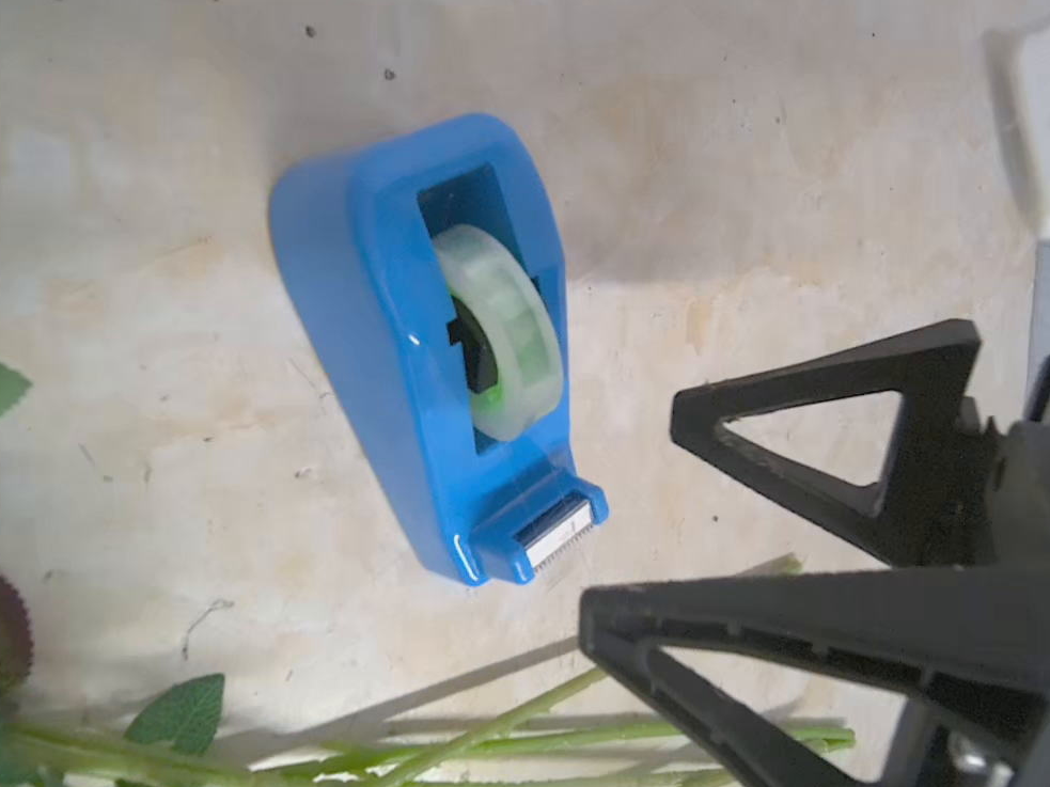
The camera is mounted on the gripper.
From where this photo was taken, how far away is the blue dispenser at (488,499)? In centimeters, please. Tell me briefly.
The estimated depth of the blue dispenser at (488,499) from the camera is 18.9 cm.

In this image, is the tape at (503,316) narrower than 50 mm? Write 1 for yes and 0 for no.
1

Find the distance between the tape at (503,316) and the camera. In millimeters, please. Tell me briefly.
From the lens, the tape at (503,316) is about 162 mm away.

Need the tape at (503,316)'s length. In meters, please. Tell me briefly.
The longest measurement of the tape at (503,316) is around 0.045 m.

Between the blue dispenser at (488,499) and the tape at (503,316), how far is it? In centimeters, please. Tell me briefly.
distance from the tape at (503,316) to the blue dispenser at (488,499) is roughly 5.0 cm

